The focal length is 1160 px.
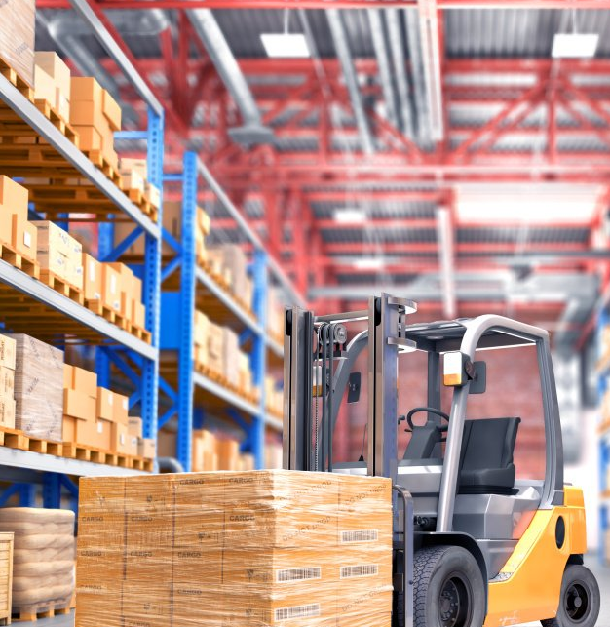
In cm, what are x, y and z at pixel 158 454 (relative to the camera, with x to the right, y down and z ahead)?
(-173, 167, 1373)

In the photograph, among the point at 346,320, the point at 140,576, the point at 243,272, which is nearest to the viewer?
the point at 140,576

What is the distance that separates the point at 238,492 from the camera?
4946 mm

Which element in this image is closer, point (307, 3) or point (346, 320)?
point (346, 320)

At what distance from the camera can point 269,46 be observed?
44.2ft

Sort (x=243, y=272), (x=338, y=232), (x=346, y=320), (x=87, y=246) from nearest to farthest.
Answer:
(x=346, y=320), (x=87, y=246), (x=243, y=272), (x=338, y=232)

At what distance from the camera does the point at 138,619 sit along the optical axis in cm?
516

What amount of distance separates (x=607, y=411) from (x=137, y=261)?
40.4ft

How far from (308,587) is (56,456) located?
481cm

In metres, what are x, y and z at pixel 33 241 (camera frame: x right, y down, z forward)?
(-2.05, -0.54, 8.78)

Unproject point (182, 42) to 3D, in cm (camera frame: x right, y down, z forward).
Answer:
(-175, -388, 1664)

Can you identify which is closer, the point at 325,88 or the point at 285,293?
the point at 325,88

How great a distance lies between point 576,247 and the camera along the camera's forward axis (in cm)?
2934

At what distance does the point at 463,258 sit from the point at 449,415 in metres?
23.8

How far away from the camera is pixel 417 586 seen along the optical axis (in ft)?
19.2

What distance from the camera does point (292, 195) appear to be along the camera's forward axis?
2451 cm

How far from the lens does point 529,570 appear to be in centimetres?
696

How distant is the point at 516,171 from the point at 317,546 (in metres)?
15.1

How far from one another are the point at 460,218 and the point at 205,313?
33.4 feet

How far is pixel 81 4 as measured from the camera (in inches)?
405

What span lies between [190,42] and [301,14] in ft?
7.52

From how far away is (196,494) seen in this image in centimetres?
508
